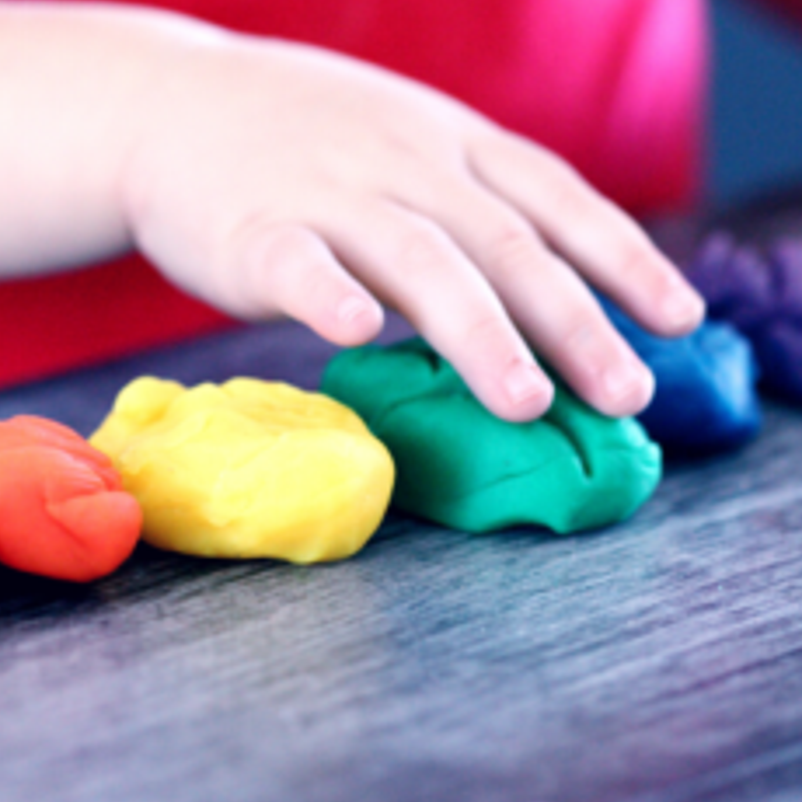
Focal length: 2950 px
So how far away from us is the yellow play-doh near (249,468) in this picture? 53.5 centimeters.
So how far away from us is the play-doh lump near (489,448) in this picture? 55.2 centimeters.
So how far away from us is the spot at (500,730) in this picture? 47.9 centimeters.
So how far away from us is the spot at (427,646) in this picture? 50.7 centimeters.
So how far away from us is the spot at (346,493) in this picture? 53.4 centimeters.
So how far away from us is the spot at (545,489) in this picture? 54.7 centimeters.
